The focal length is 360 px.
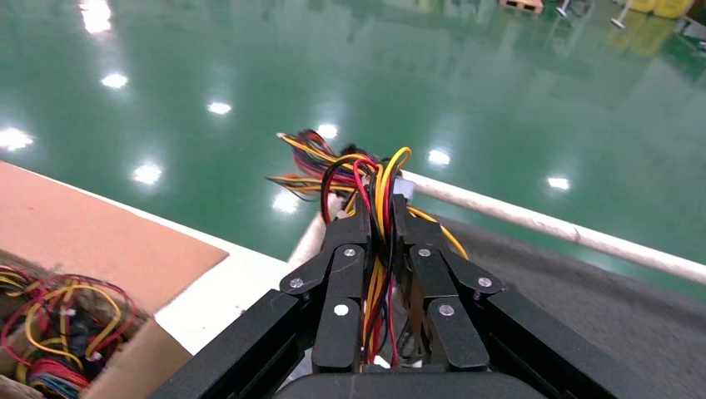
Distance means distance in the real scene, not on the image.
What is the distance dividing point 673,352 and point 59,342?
0.692 meters

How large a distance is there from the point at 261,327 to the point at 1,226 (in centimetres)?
48.1

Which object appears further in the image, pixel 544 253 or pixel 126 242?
pixel 544 253

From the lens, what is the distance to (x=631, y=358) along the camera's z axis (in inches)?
17.76

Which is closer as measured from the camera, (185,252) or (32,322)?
(32,322)

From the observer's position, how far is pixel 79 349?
0.321m

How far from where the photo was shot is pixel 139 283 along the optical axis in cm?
37.6

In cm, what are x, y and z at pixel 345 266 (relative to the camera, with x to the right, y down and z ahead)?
(-0.3, 1.9, 10.7)

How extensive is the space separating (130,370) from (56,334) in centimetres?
8.1

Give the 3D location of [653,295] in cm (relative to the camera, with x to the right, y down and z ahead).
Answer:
(44.0, 13.7, 53.2)

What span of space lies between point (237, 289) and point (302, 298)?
35.0cm

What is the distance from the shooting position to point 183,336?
0.350 metres

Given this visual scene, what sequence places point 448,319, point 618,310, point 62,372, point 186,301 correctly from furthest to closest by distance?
point 618,310 → point 186,301 → point 62,372 → point 448,319

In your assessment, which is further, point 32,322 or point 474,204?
point 474,204

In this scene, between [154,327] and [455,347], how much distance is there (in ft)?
1.134

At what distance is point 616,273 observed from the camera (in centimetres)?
55.1

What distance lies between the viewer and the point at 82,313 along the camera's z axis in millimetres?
345

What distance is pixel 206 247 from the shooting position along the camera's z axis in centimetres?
45.3

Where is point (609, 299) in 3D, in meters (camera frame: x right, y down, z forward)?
(0.362, 0.138, 0.515)

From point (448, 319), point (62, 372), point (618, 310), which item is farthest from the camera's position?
point (618, 310)

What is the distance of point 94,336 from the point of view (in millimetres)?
338

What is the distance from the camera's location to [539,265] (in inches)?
21.31

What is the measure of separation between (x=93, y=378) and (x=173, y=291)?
0.098 metres
